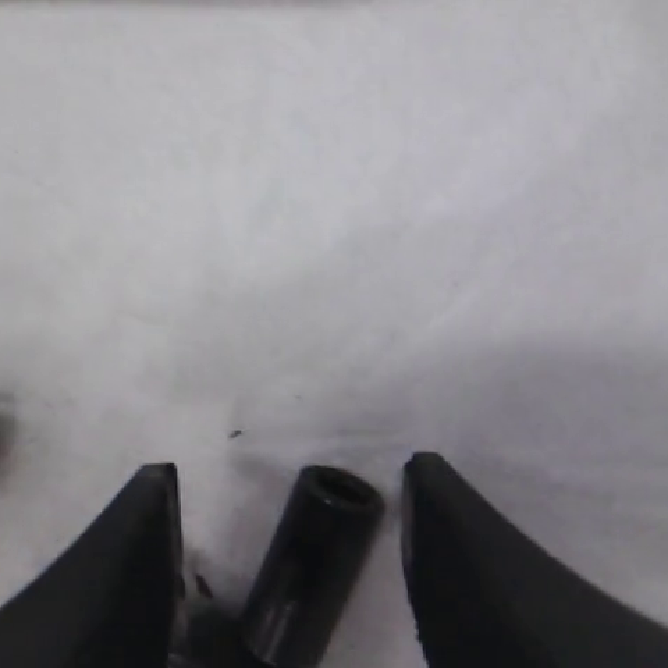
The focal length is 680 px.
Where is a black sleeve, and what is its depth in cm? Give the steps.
Position in the image: (315, 564)
Edge pixels: (267, 552), (352, 587)
Span in the image = √((352 − 267)² + (587 − 552)²) = 92 px
True span ≈ 1.8 cm
Distance from the camera = focal length × true span ÷ span in the image = 680 × 1.8 ÷ 92 = 13.3 cm
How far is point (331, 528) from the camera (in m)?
0.127
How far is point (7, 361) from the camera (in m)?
0.153
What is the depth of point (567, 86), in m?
0.128
